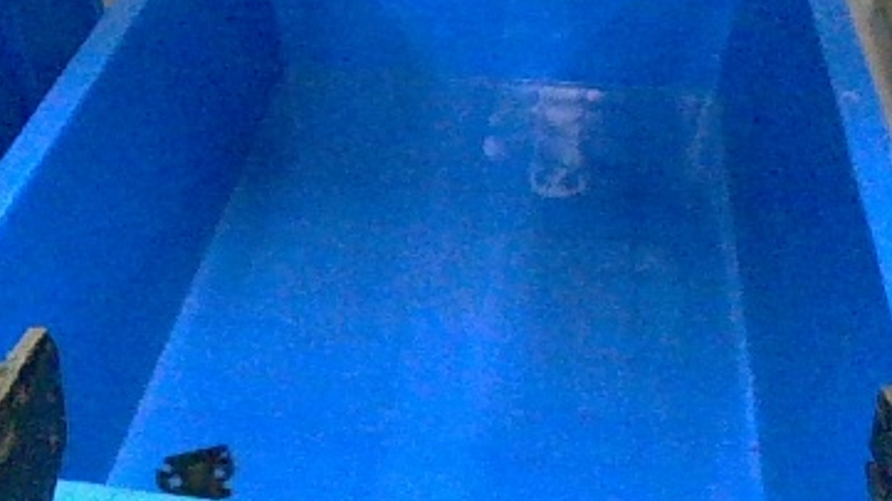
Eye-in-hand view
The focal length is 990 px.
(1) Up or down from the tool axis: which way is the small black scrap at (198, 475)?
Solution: down
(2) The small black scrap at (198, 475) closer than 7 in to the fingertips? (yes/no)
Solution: no
